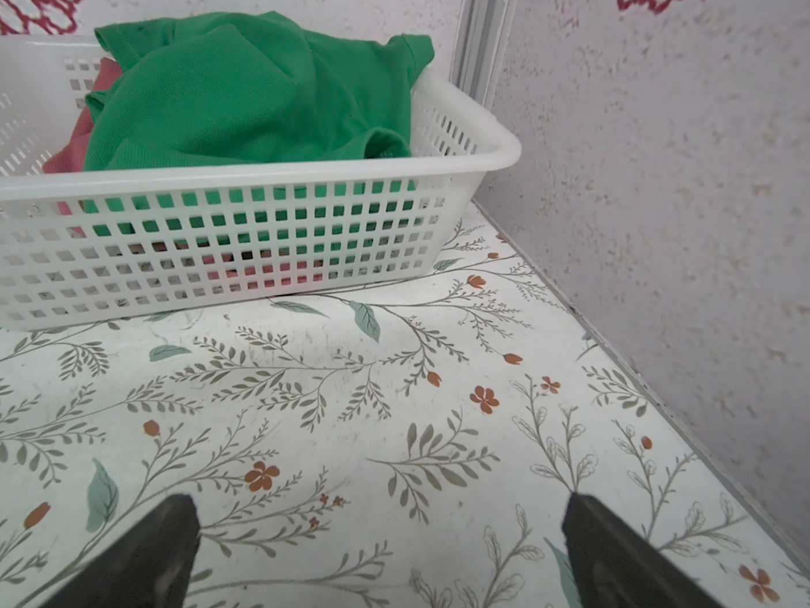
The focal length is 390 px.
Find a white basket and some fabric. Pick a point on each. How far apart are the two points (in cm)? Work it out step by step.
White basket: at (74, 247), depth ≈ 18.5 cm
Fabric: at (235, 87), depth ≈ 27.6 cm
Gap across the image ≈ 12.6 cm
Depth gap = 27.6 − 18.5 = 9.1 cm
Distance = √(gap across the image² + depth gap²) = √(12.6² + 9.1²) = 15.5 cm
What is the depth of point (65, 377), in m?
0.21
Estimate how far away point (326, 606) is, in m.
0.15
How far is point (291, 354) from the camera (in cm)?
23.8
